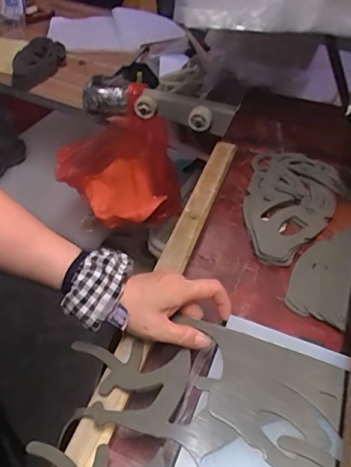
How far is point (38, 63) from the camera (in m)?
1.255
